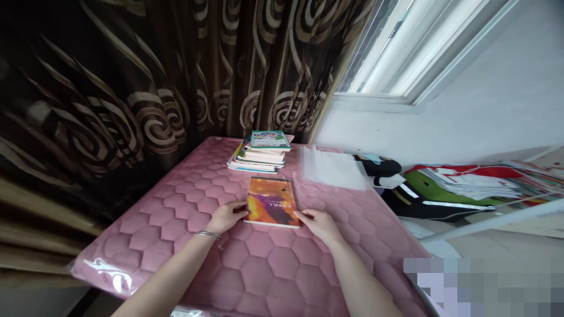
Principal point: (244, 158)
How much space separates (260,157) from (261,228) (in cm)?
30.5

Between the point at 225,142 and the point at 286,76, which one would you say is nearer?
the point at 286,76

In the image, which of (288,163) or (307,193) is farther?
(288,163)

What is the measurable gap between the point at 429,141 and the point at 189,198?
4.887 ft

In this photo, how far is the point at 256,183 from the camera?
498 mm

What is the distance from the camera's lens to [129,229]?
35.9 cm

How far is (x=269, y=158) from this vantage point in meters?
0.532

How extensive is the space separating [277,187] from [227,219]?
22.8cm

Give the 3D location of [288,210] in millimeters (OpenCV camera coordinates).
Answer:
(128, 203, 406)

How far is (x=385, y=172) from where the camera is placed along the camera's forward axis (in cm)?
90.4

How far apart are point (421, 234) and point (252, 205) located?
146.2 centimetres

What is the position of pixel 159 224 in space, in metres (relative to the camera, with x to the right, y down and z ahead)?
(-0.232, 0.239, 0.377)

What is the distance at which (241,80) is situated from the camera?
2.236ft

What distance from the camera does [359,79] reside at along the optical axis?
1.146 m

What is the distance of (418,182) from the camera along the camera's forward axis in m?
1.062

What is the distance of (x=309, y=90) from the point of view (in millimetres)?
608

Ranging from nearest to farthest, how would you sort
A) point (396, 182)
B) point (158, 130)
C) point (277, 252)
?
point (277, 252) → point (158, 130) → point (396, 182)

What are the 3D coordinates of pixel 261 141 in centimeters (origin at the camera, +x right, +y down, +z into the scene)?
(6.9, -9.3, 57.1)

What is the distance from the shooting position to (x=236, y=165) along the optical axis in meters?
0.597

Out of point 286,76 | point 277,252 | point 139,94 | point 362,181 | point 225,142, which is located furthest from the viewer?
point 225,142

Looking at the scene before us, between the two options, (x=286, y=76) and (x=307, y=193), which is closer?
(x=307, y=193)

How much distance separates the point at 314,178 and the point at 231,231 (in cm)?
38.6

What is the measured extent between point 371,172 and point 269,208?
0.913m
